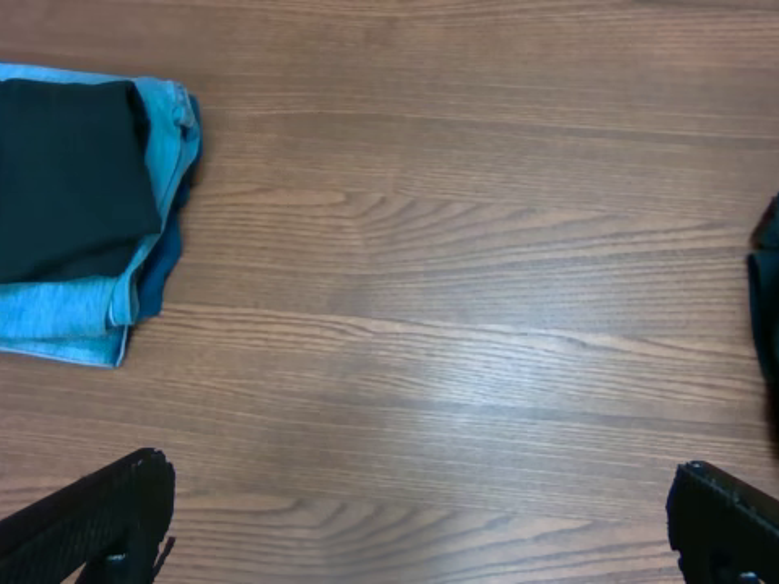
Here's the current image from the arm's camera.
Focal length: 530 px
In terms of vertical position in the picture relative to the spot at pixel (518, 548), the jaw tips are further up.
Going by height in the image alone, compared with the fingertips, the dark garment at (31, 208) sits higher.
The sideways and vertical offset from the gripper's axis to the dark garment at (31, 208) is 0.300 meters to the left and 0.045 meters down.
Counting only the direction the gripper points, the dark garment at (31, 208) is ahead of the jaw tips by 0.313 meters.
